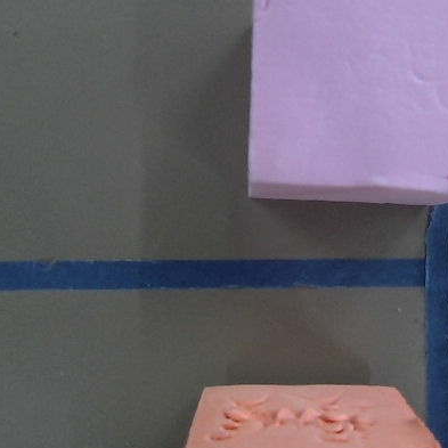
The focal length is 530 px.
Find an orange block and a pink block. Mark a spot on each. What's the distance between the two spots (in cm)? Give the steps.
Orange block: at (314, 447), depth ≈ 12.1 cm
Pink block: at (383, 73), depth ≈ 12.1 cm
Offset in the image plane ≈ 8.7 cm
Depth offset = 12.1 - 12.1 = 0.0 cm
Distance = sqrt(offset in the image plane^2 + depth offset^2) = sqrt(8.7^2 + 0.0^2) = 8.7 cm
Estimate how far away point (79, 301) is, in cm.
17.6
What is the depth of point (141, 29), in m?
0.18
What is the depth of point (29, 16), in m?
0.17
